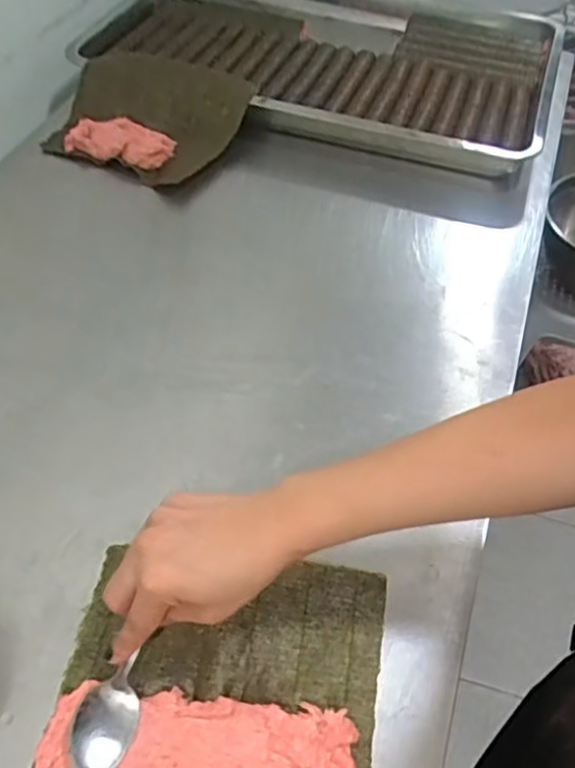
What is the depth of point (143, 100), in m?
0.756
